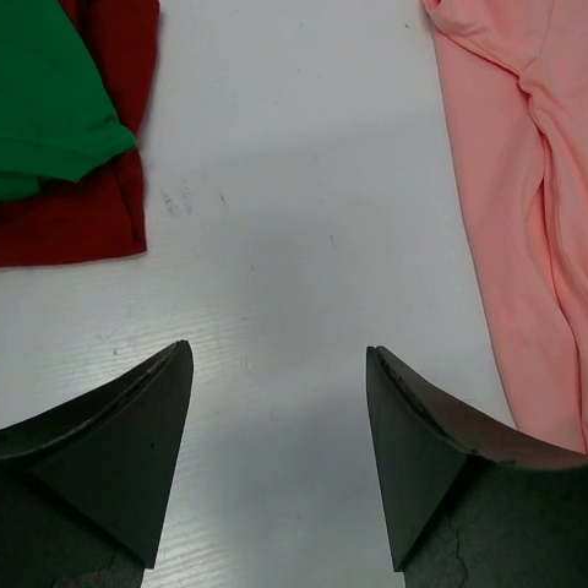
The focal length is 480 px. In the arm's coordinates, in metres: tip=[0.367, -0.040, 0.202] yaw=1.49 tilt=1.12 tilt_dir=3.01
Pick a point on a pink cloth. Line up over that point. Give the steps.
Pink cloth: pixel (544, 86)
Where the gripper would land: (255, 385)
Error right in the image ≈ 0.233 m
Error up in the image ≈ 0.253 m
Image right, in the arm's axes = (cos(yaw), sin(yaw)) = (cos(1.49), sin(1.49)) = (0.081, 0.997)
Image up, in the arm's axes = (-sin(yaw), cos(yaw)) = (-0.997, 0.081)
Move = error right × image right + error up × image up = 0.233 × (0.081, 0.997) + 0.253 × (-0.997, 0.081) = (-0.233, 0.253) m
New position = tip + move = (0.367, -0.040) + (-0.233, 0.253) = (0.134, 0.213) m
Length of the move = √((-0.233)² + 0.253²) = 0.344 m
Lined up already (within 0.02 m)? 0.344 ≥ 0.02, so no
